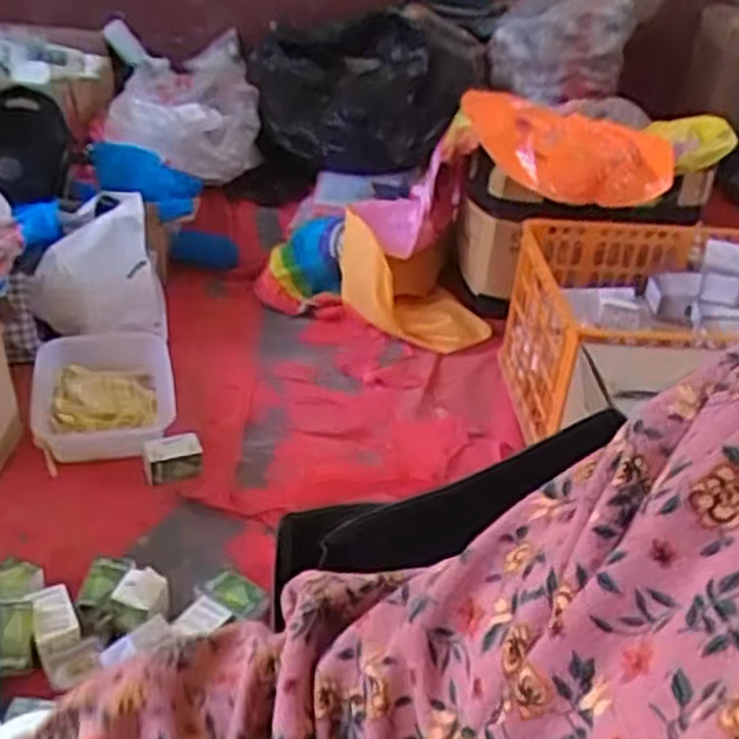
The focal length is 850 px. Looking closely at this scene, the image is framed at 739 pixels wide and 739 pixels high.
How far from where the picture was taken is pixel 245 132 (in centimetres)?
221.9

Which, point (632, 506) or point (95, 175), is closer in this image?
point (632, 506)

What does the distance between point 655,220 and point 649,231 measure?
1.34 inches

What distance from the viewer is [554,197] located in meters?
1.548

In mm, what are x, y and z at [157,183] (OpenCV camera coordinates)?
(-455, -399, 1813)

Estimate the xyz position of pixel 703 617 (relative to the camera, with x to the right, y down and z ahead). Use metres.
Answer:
(0.075, 0.056, 0.191)

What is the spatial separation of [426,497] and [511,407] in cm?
68.3

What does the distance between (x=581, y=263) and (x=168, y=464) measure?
2.778ft

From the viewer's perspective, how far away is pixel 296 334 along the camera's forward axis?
1676mm

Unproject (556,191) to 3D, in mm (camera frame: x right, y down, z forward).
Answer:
(344, -326, 1549)

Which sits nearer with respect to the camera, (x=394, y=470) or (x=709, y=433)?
(x=709, y=433)

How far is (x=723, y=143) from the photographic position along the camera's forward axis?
1.659m

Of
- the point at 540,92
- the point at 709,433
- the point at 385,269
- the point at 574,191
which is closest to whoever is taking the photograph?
the point at 709,433

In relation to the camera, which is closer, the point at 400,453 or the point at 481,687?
the point at 481,687

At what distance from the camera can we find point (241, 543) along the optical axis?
1198 millimetres

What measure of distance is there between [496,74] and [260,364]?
160.8 cm

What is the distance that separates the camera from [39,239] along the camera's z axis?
140.2cm

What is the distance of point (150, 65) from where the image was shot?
253.0 cm

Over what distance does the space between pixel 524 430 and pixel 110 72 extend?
1.571 m

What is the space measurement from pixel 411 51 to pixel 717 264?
1.412 m

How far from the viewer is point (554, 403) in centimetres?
134.3

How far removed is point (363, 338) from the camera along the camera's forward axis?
168.2 cm

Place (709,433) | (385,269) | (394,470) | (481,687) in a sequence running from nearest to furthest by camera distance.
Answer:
(709,433) → (481,687) → (394,470) → (385,269)
